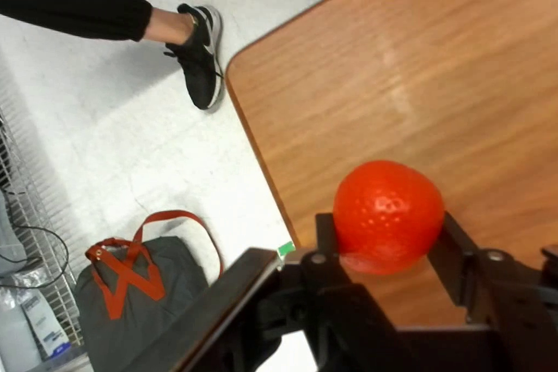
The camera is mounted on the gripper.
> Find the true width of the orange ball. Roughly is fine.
about 4cm
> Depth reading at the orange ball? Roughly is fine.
about 14cm
